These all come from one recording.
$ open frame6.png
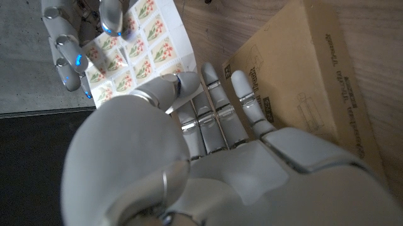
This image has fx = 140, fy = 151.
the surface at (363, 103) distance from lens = 5.9 inches
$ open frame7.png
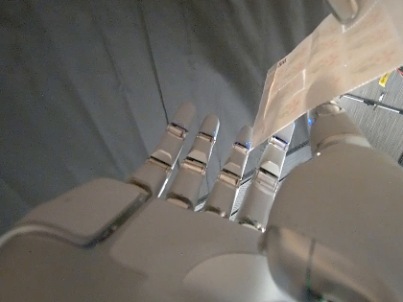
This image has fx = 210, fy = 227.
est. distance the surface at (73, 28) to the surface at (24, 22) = 2.7 inches
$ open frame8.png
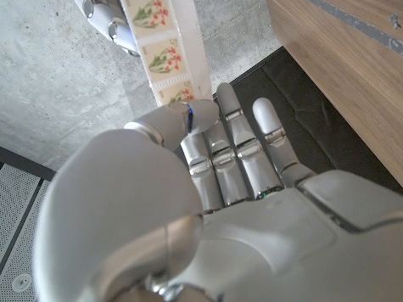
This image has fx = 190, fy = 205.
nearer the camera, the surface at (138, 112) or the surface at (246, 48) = The surface at (246, 48)
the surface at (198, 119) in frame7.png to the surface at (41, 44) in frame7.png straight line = 15.2 inches
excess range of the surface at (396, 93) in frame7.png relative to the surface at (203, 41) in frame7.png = 34.1 inches
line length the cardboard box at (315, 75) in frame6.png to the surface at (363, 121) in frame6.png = 2.8 inches
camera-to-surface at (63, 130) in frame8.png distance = 44.6 inches
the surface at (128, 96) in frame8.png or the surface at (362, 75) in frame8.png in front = The surface at (362, 75) in frame8.png
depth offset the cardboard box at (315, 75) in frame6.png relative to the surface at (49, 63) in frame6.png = -23.0 inches
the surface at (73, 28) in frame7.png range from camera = 18.0 inches
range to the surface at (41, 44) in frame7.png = 17.5 inches
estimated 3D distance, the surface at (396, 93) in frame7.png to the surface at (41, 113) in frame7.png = 82.8 inches
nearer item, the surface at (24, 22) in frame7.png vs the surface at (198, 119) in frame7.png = The surface at (24, 22) in frame7.png
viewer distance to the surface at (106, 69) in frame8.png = 36.3 inches
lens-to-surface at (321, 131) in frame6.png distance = 5.2 inches
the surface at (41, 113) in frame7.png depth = 19.4 inches
